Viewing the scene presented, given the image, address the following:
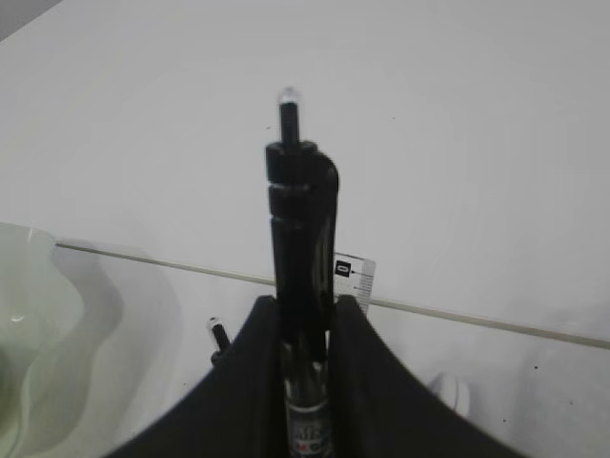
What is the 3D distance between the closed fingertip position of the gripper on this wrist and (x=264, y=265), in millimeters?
210

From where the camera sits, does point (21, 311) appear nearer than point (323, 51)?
Yes

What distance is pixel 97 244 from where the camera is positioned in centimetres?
37.3

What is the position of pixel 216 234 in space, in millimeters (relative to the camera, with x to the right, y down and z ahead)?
(-69, 18, 358)

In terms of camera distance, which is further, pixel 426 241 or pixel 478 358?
pixel 426 241

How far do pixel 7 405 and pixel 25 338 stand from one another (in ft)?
0.148

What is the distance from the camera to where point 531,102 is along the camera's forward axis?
40.6 cm

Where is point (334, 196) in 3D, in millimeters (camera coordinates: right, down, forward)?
(6, -3, 106)

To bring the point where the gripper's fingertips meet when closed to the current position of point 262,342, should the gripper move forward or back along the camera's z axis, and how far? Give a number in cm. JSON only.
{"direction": "back", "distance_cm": 3.0}

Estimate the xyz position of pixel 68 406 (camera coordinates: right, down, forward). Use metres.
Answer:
(-0.139, 0.114, 0.274)

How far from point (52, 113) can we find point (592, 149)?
0.545 meters

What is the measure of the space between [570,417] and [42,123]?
1.826ft

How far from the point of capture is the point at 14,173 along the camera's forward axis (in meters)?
0.467

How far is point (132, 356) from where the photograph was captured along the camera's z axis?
29.4cm

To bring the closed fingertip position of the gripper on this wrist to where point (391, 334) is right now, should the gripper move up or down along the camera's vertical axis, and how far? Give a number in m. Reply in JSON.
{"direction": "down", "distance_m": 0.047}

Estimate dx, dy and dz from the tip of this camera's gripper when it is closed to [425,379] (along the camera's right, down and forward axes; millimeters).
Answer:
(65, 65, 132)

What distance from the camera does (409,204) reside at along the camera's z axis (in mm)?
345

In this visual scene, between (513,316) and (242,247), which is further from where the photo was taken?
(242,247)

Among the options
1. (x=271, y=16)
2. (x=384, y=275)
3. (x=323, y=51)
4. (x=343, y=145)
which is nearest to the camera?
(x=384, y=275)

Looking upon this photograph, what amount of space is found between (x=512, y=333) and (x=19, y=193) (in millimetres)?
432

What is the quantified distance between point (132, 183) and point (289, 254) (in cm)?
35.3

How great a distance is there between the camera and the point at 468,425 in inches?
2.64

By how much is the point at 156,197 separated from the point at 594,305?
32.8 centimetres

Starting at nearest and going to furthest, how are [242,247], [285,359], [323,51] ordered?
[285,359] → [242,247] → [323,51]

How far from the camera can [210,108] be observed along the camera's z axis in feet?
1.611

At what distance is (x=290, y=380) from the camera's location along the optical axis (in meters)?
0.116

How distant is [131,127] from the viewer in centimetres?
49.1
